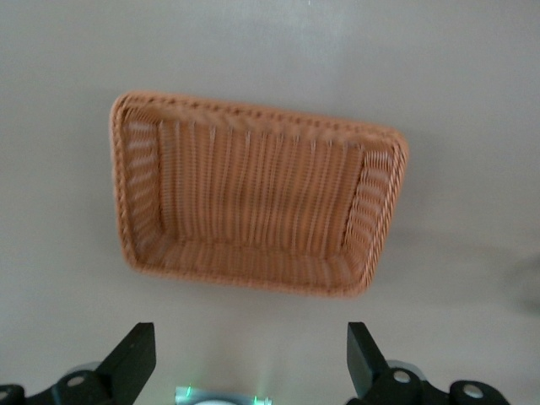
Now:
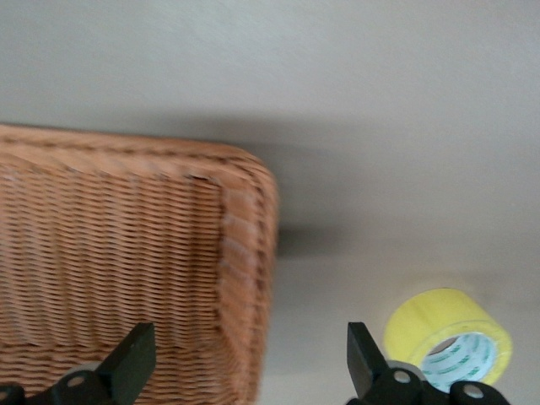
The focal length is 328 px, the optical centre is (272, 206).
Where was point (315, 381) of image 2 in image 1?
[396, 293]
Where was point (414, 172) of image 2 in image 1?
[485, 154]
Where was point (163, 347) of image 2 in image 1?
[306, 253]
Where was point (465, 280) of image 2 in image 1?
[511, 232]
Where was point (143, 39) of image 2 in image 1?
[336, 64]
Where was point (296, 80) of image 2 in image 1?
[419, 92]
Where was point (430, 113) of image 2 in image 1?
[501, 116]
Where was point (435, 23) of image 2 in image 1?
[513, 60]
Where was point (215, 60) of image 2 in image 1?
[374, 78]
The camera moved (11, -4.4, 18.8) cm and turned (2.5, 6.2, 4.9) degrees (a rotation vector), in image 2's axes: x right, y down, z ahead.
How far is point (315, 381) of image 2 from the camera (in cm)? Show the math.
Match in image 1: (396, 293)
Lens distortion: small
Corrected for the turn = (396, 293) rotated by (-2.5, -6.2, -4.9) degrees = (365, 296)
Parallax in y = 296 - 381 = -85 px
Pixels from centre = 296 - 206 = 90 px
Depth = (focal length × move down - pixels from centre × move ahead) / parallax = (328 × (-4.4) - 90 × 18.8) / (-85) = (-1443.2 - 1692) / (-85) = -3135.2 / (-85) = 36.9 cm
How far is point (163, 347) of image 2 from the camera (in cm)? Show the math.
Match in image 1: (306, 253)
Lens distortion: small
Corrected for the turn = (306, 253) rotated by (-2.5, -6.2, -4.9) degrees = (275, 266)
Parallax in x = 275 - 163 = 112 px
Pixels from centre = 275 - 272 = 3 px
Depth = (focal length × move right - pixels from centre × move ahead) / parallax = (328 × 11 - 3 × 18.8) / 112 = (3608 - 56.4) / 112 = 3551.6 / 112 = 31.7 cm
